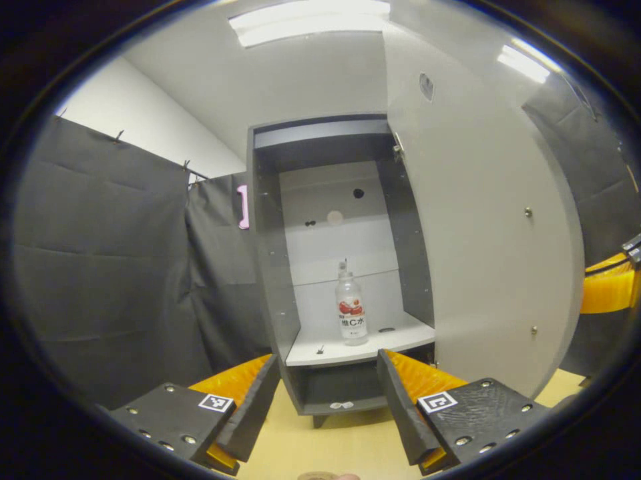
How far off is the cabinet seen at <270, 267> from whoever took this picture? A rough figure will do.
49 cm
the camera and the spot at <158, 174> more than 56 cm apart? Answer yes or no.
Yes
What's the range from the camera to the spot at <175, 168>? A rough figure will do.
121 cm
